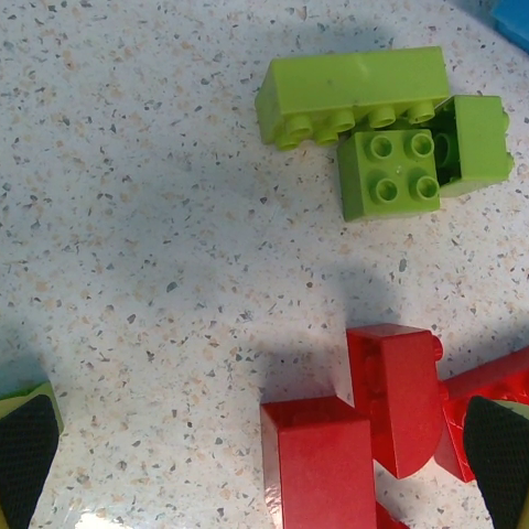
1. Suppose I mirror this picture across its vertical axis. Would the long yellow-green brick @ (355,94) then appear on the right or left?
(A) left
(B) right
(A)
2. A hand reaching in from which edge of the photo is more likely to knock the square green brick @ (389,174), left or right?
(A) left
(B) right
(B)
